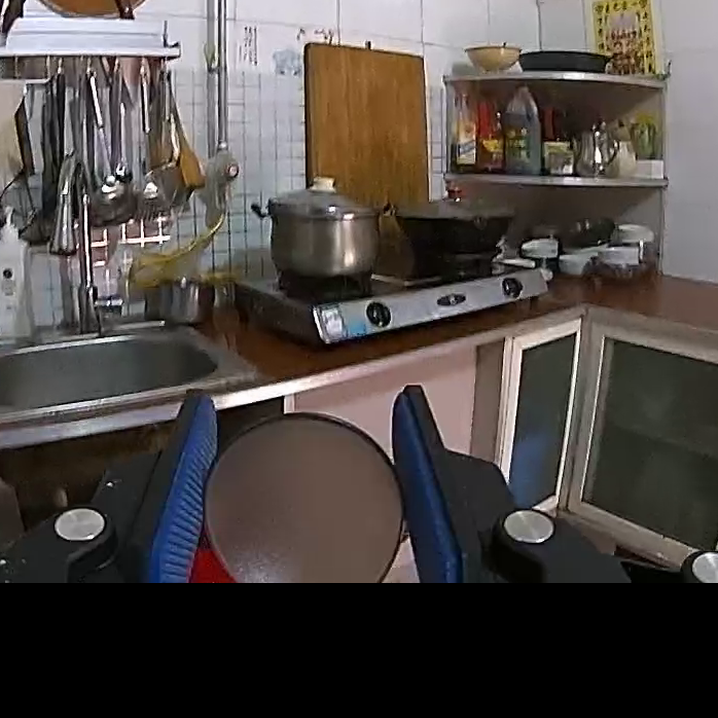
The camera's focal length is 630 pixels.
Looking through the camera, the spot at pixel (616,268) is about 1.83 metres away.
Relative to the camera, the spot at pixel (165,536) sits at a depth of 0.08 metres.
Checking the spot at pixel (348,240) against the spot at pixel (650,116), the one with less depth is the spot at pixel (348,240).
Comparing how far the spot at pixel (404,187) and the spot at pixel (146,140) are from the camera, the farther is the spot at pixel (404,187).
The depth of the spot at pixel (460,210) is 1.56 metres.
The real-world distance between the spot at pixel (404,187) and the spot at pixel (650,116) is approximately 0.89 metres.
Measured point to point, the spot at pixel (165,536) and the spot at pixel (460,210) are 1.53 metres apart.
